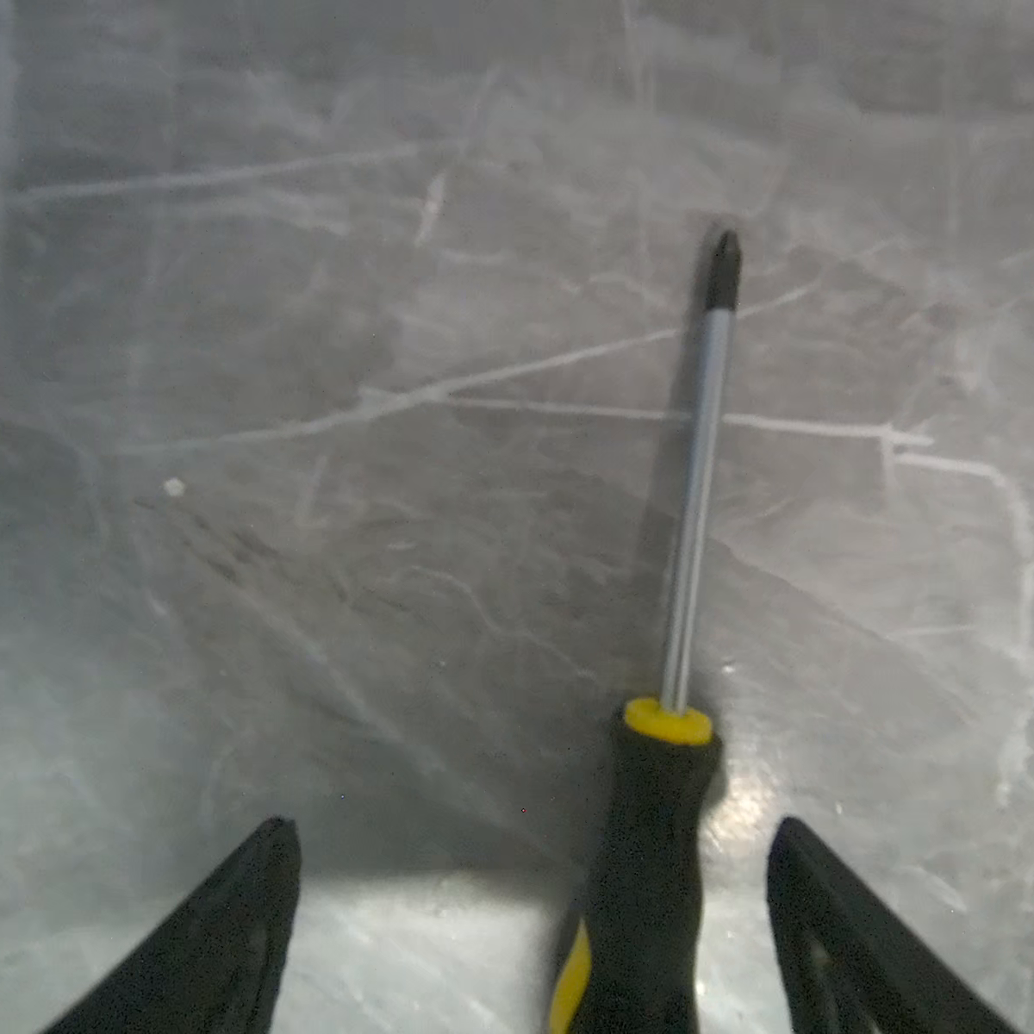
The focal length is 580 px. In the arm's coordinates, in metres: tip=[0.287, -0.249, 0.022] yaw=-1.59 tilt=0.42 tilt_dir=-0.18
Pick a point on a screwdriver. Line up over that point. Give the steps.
Screwdriver: pixel (624, 988)
Spot straight below the gripper: (534, 822)
Error right in the picture ≈ 0.013 m
Error up in the picture ≈ -0.021 m
Picture right, in the arm's axes = (cos(yaw), sin(yaw)) = (cos(-1.59), sin(-1.59)) = (-0.019, -1.000)
Picture up, in the arm's axes = (-sin(yaw), cos(yaw)) = (1.000, -0.019)
Move = error right * picture right + error up * picture up = 0.013 * (-0.019, -1.000) + (-0.021) * (1.000, -0.019) = (-0.021, -0.013) m
Target = tip + move = (0.287, -0.249) + (-0.021, -0.013) = (0.266, -0.262) m
Distance to move = sqrt((-0.021)^2 + (-0.013)^2) = 0.025 m
Lined up before moving (within 0.02 m)? 0.025 >= 0.02, so no
